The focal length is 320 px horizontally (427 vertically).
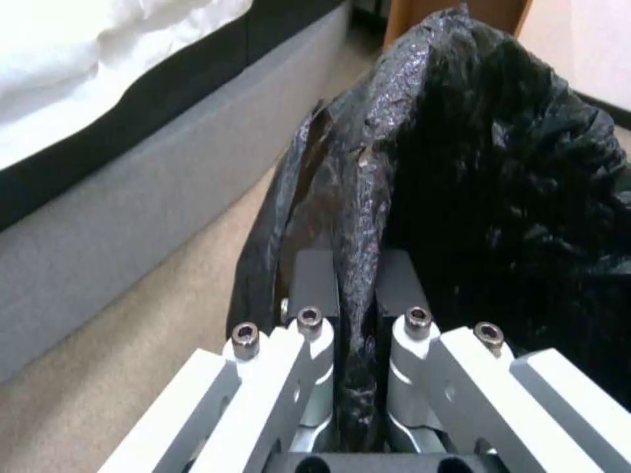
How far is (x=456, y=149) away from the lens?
0.568ft

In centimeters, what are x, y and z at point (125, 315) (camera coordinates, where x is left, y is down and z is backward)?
(30.3, 8.8, -50.3)

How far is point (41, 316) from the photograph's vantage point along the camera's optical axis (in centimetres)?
41.8

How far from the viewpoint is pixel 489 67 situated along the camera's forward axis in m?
0.151

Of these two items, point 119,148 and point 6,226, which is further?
point 119,148

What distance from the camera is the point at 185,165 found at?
524 mm

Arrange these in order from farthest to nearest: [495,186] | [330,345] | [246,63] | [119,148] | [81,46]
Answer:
[246,63] → [119,148] → [81,46] → [495,186] → [330,345]

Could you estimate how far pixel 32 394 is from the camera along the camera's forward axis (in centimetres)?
42.3

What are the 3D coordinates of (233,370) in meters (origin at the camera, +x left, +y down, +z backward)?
(0.022, 0.026, -0.084)

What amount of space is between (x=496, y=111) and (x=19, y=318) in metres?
0.530

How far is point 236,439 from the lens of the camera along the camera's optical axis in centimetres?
6.3

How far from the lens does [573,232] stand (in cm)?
19.1

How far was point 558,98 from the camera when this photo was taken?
0.544ft

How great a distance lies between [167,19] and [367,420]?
40.7 centimetres

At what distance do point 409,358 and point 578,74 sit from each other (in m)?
1.522

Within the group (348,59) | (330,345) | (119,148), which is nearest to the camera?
(330,345)

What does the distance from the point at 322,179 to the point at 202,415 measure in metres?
0.084

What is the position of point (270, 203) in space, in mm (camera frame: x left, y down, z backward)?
(23, -13, -155)

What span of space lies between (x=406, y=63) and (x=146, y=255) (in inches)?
20.37

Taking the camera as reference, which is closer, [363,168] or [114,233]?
[363,168]

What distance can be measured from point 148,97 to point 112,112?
0.055 metres

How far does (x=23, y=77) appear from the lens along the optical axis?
24.6 centimetres

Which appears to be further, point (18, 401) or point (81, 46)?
point (18, 401)
